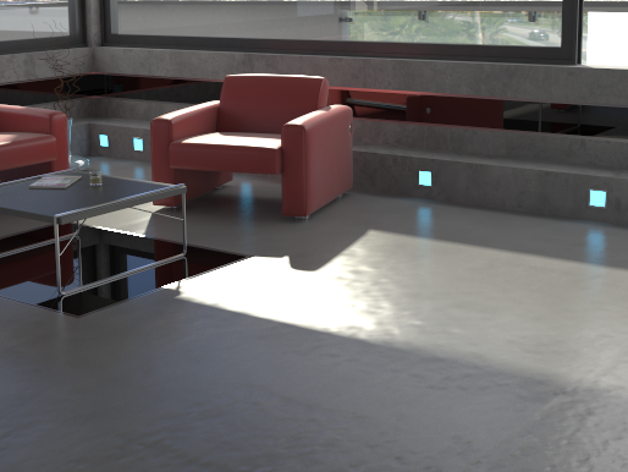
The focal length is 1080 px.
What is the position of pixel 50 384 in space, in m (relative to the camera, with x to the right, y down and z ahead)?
(-1.09, 0.62, 4.47)

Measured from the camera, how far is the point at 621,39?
32.2 ft

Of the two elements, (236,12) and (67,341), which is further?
(236,12)

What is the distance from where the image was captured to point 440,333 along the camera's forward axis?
5124 millimetres

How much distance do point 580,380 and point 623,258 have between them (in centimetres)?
201

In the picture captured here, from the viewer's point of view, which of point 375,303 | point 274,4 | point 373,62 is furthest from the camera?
point 274,4

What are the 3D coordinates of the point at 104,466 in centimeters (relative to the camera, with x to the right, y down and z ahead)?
(-72, 79, 375)

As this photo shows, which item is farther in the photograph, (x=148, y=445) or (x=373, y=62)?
(x=373, y=62)

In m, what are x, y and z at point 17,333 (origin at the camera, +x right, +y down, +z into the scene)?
(-1.40, 0.46, 5.08)

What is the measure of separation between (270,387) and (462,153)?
159 inches

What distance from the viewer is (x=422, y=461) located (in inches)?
151

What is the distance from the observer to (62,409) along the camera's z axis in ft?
13.9

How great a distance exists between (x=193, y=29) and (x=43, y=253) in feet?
12.4

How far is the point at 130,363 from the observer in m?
4.71

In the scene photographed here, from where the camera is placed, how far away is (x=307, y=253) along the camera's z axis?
256 inches

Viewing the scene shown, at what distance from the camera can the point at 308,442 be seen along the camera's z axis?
3.97m

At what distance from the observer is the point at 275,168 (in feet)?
23.5

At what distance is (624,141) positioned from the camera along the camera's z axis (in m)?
7.49

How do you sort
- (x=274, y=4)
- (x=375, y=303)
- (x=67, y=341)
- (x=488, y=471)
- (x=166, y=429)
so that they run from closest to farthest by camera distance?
1. (x=488, y=471)
2. (x=166, y=429)
3. (x=67, y=341)
4. (x=375, y=303)
5. (x=274, y=4)

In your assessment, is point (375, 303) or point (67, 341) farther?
point (375, 303)

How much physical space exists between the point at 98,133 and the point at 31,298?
4.42 metres

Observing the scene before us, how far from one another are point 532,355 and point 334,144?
122 inches

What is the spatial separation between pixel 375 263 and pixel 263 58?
331cm
